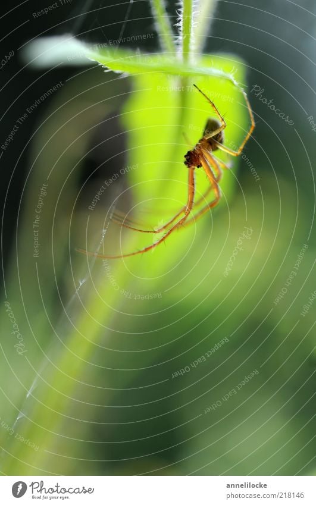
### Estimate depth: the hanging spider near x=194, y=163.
65 millimeters.

